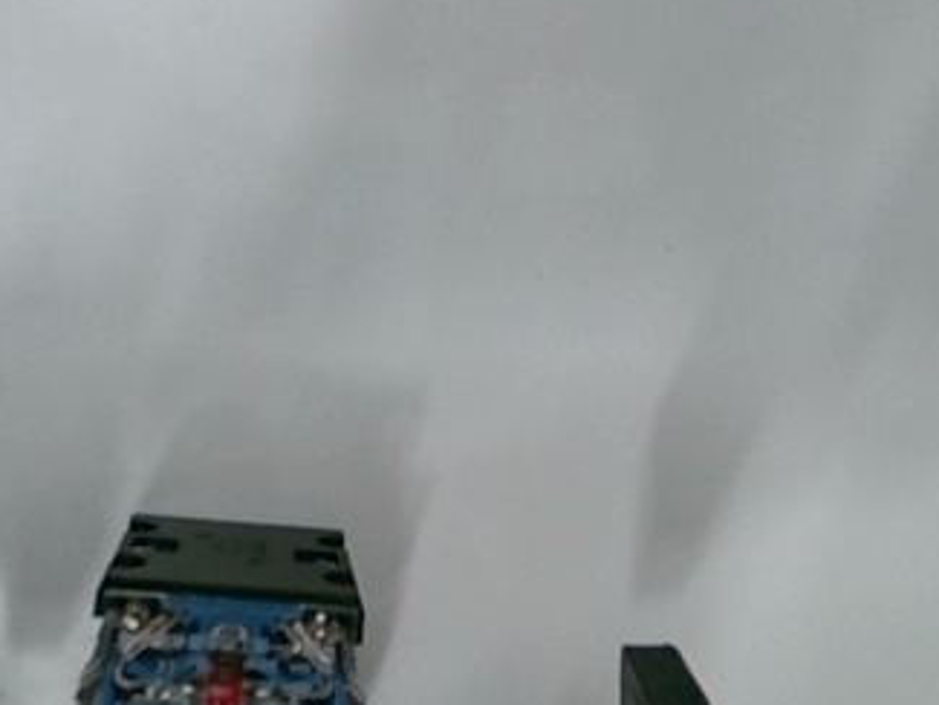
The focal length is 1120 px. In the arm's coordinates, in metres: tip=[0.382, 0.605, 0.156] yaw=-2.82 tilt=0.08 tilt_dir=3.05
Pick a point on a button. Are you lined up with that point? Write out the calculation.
Button: pixel (221, 689)
Going straight down, the gripper lands at: (291, 668)
Error right in the picture ≈ -0.009 m
Error up in the picture ≈ 0.006 m
Picture right, in the arm's axes = (cos(yaw), sin(yaw)) = (cos(-2.82), sin(-2.82)) = (-0.949, -0.316)
Picture up, in the arm's axes = (-sin(yaw), cos(yaw)) = (0.316, -0.949)
Move = error right * picture right + error up * picture up = -0.009 * (-0.949, -0.316) + 0.006 * (0.316, -0.949) = (0.010, -0.003) m
Target = tip + move = (0.382, 0.605) + (0.010, -0.003) = (0.392, 0.602) m
Distance to move = sqrt(0.010^2 + (-0.003)^2) = 0.010 m
Lined up (within 0.02 m)? 0.010 < 0.02, so yes
